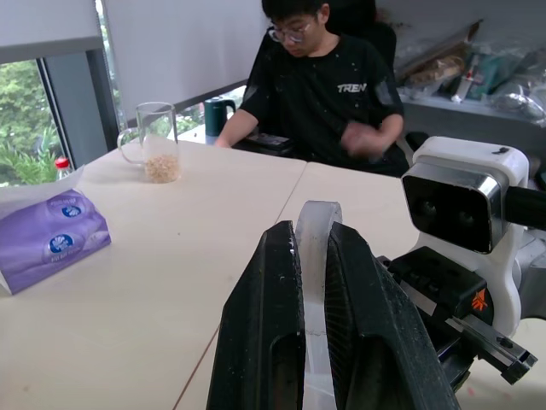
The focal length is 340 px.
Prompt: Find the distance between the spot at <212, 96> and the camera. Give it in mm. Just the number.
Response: 1224

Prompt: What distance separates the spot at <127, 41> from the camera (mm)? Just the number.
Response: 852

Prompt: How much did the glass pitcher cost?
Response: Can't tell from the photo

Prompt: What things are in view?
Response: A person, table, glass pitcher, purple packet, dark mug, gripper, white and black device, window

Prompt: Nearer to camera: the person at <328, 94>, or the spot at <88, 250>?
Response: spot at <88, 250>

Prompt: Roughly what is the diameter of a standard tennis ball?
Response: About 6.7 cm

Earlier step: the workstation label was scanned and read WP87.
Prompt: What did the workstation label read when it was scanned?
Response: WP87

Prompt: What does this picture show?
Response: A robot gripper holds a pale strip over a light table, with a glass pitcher and a purple packet on it and a person in a black T-shirt sitting at the far side.

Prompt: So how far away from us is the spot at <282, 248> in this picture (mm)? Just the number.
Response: 82

